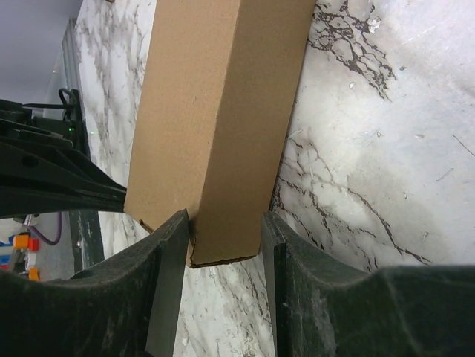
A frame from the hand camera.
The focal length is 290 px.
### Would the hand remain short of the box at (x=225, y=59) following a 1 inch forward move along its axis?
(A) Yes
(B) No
A

